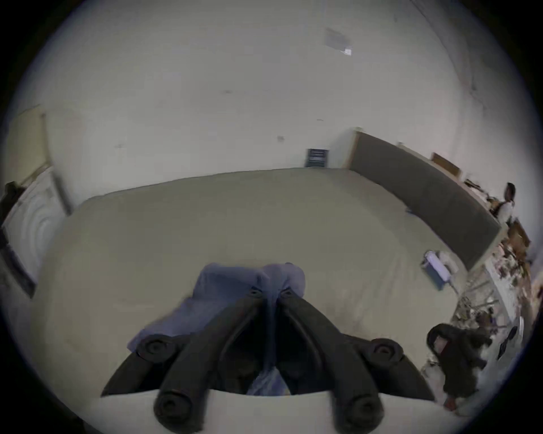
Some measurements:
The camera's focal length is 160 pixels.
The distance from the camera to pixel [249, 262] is 417 mm.
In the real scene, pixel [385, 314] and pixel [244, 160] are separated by 998 mm, point to point.
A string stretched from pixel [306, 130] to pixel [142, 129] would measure 993 mm.
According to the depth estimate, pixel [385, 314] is 301 mm from the camera.
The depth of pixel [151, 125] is 600 mm.
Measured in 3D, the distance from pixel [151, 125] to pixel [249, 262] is 863 mm.
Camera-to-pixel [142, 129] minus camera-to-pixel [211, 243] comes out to 132 mm.
